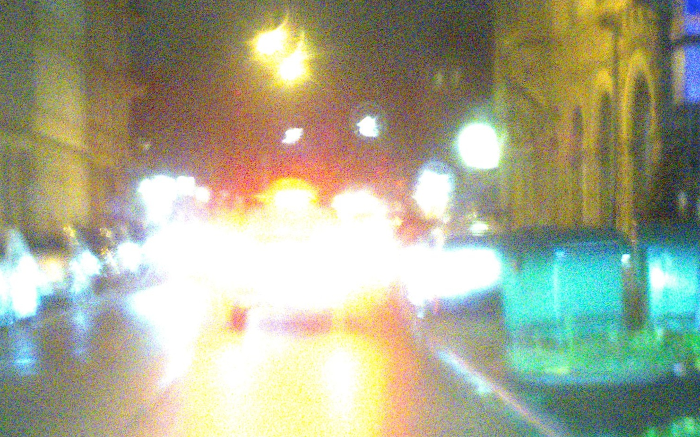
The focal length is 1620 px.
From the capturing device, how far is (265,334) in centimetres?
2344

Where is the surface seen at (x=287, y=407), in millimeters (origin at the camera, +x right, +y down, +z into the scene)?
(-514, 1538, 13267)

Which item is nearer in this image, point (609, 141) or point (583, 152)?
point (609, 141)

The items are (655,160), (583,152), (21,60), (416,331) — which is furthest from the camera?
(21,60)

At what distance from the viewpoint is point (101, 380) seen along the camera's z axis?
15647mm

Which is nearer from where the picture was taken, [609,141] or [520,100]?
[609,141]

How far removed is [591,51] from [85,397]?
21055mm

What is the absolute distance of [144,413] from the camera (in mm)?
13132

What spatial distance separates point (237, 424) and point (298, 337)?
1109cm

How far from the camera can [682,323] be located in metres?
18.1

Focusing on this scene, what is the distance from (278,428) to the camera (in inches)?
475

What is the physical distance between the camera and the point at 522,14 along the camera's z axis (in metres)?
45.3

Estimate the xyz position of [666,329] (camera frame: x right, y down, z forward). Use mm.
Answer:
(3492, 1214, 17909)

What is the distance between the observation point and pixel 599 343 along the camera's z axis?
1620 cm

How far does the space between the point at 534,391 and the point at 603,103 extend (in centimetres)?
1745

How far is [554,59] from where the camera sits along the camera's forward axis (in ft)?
118

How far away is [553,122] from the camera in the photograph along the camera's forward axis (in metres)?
38.7

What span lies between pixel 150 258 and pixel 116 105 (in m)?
26.6

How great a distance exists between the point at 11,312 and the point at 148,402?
10.9m

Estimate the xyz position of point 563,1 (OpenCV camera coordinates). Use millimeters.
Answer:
(4927, -4972, 37465)

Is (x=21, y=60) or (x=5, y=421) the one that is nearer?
(x=5, y=421)

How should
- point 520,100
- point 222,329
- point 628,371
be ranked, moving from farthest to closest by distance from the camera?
point 520,100
point 222,329
point 628,371

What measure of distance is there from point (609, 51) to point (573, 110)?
4.30 m
